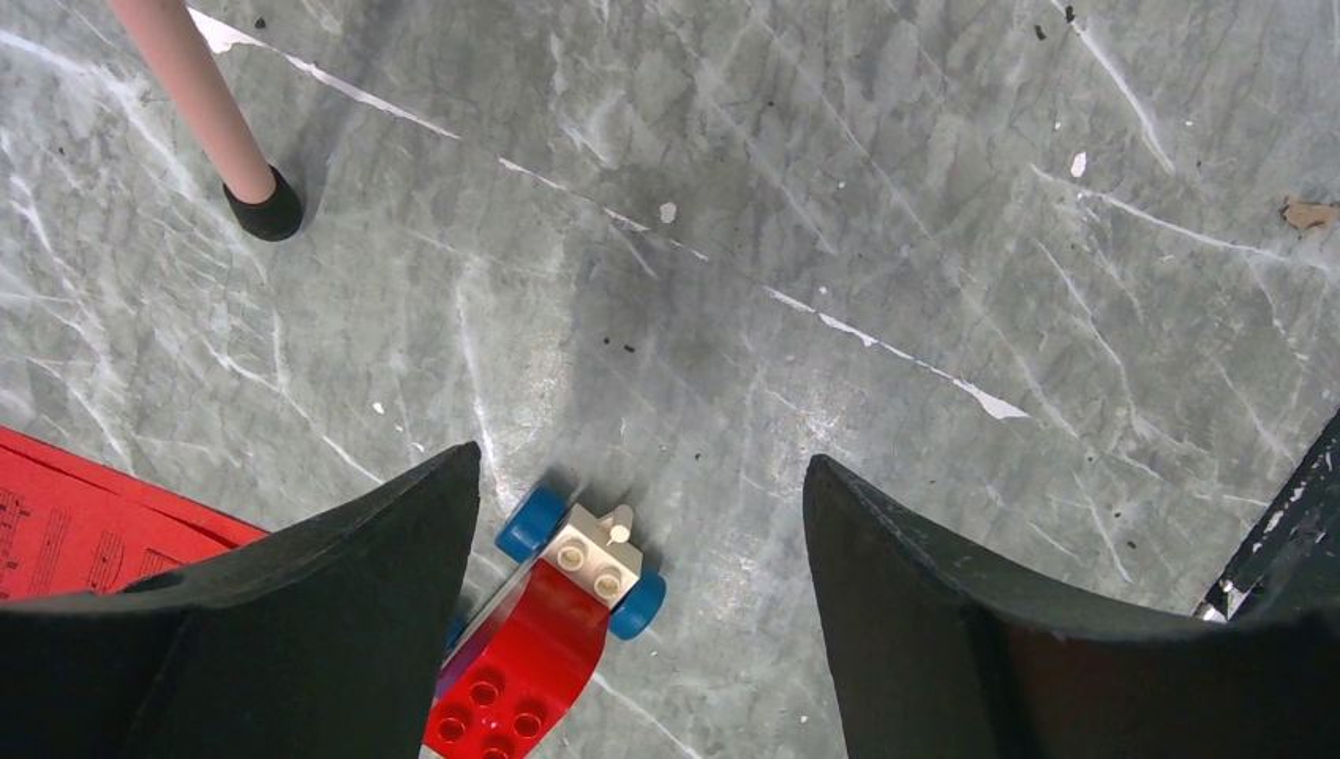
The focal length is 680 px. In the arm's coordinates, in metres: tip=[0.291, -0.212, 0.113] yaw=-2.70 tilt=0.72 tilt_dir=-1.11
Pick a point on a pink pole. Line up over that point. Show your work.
Pink pole: pixel (169, 51)
Going straight down, the gripper lands at: (657, 385)
Error right in the image: about -0.106 m
Error up in the image: about 0.089 m
Image right, in the arm's axes = (cos(yaw), sin(yaw)) = (cos(-2.70), sin(-2.70)) = (-0.904, -0.427)
Image up, in the arm's axes = (-sin(yaw), cos(yaw)) = (0.427, -0.904)
Move = error right * image right + error up * image up = -0.106 * (-0.904, -0.427) + 0.089 * (0.427, -0.904) = (0.134, -0.035) m
Goal = tip + move = (0.291, -0.212) + (0.134, -0.035) = (0.425, -0.247) m
Length of the move = sqrt(0.134^2 + (-0.035)^2) = 0.138 m
Lined up already (within 0.02 m)? 0.138 >= 0.02, so no
